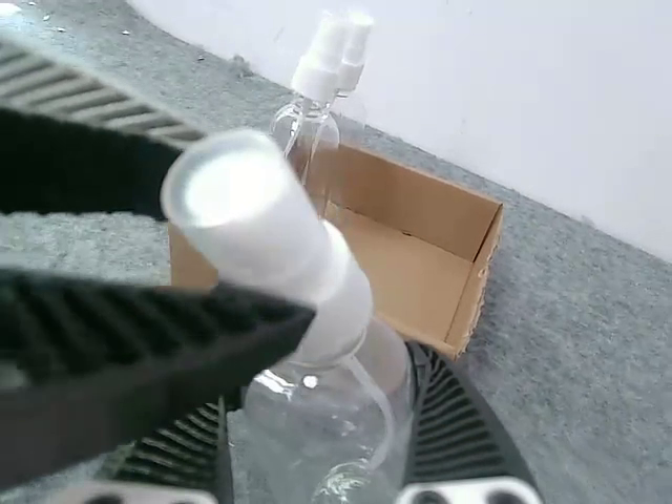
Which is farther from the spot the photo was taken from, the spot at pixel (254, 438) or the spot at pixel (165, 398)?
the spot at pixel (254, 438)

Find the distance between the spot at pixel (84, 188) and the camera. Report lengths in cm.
7.7 centimetres

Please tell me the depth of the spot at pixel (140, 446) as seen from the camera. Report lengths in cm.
8.3 centimetres

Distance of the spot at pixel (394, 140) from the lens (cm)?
49.4 centimetres

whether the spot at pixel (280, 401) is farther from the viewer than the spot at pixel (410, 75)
no

